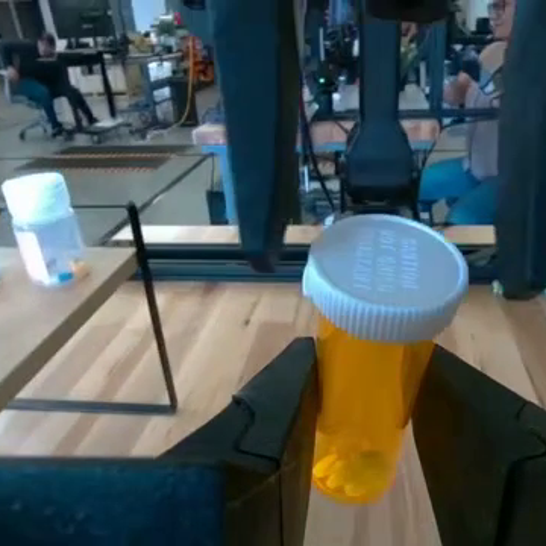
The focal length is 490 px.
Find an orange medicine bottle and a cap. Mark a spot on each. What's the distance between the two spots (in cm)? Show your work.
Orange medicine bottle: pixel (385, 273), depth: about 8.1 cm
Cap: pixel (35, 191), depth: about 27.6 cm
Gap across the image: about 18.1 cm
Depth gap = 27.6 - 8.1 = 19.5 cm
Distance = sqrt(gap across the image^2 + depth gap^2) = sqrt(18.1^2 + 19.5^2) = 26.6 cm
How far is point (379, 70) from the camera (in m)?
0.496
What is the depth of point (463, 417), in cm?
7.5
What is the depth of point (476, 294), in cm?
55.4
